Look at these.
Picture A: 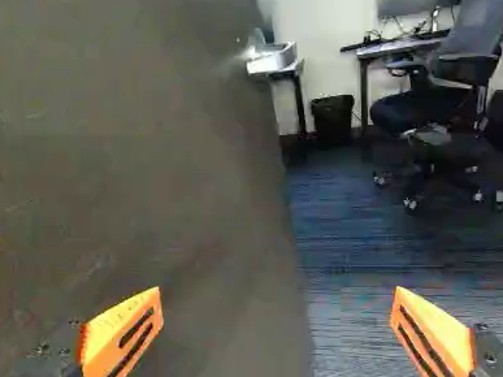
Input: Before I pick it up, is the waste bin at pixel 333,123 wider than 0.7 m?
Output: No.
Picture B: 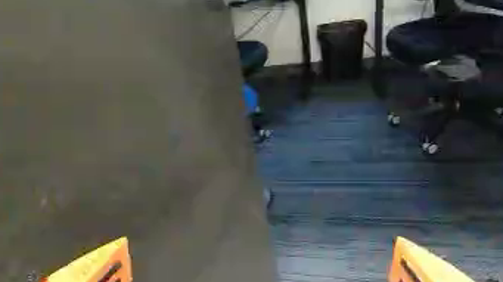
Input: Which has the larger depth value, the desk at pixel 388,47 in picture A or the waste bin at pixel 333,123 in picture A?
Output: waste bin
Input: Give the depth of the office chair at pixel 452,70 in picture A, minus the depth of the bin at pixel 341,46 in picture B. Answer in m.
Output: -1.08
